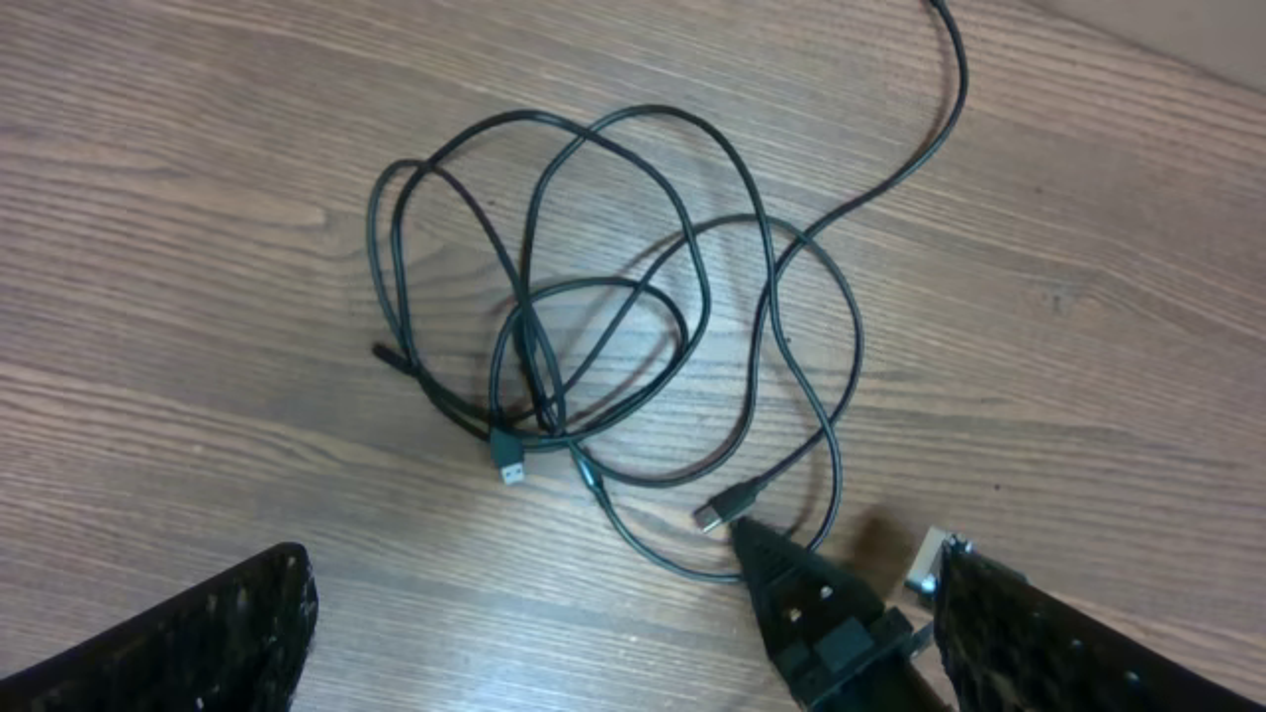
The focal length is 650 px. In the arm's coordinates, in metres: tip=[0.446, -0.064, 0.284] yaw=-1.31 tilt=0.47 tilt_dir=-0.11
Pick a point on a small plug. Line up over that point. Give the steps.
Small plug: pixel (507, 447)
Going straight down, the gripper lands at: (544, 402)
Gap right in the image ≈ -0.021 m
Gap up in the image ≈ -0.024 m
Image right, in the arm's axes = (cos(yaw), sin(yaw)) = (cos(-1.31), sin(-1.31)) = (0.258, -0.966)
Image up, in the arm's axes = (-sin(yaw), cos(yaw)) = (0.966, 0.258)
Move = gap right × image right + gap up × image up = -0.021 × (0.258, -0.966) + (-0.024) × (0.966, 0.258) = (-0.029, 0.014) m
Goal = tip + move = (0.446, -0.064) + (-0.029, 0.014) = (0.417, -0.050) m
Length of the move = √((-0.029)² + 0.014²) = 0.032 m
Lined up before the move (within 0.02 m)? 0.032 ≥ 0.02, so no
